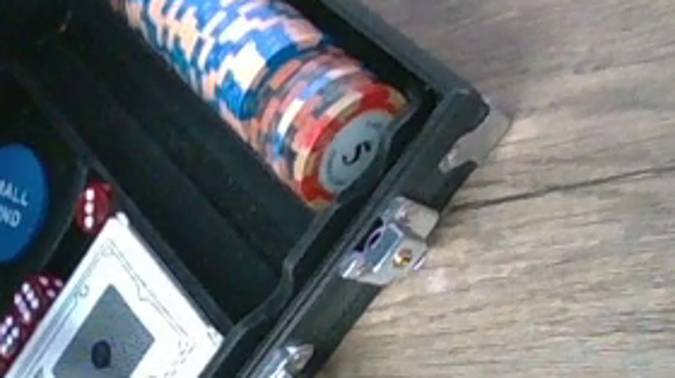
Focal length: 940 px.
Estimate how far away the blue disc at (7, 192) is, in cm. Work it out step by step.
Real size ~ 4.7 cm
Opposite edges: (7, 148), (7, 261)
Size in pixels = 261 - 148 = 113 px
Depth = focal length * real size / size in pixels = 940 * 4.7 / 113 = 39.1 cm
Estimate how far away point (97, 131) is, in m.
0.35
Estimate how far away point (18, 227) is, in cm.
37.3
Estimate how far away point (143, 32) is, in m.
0.30
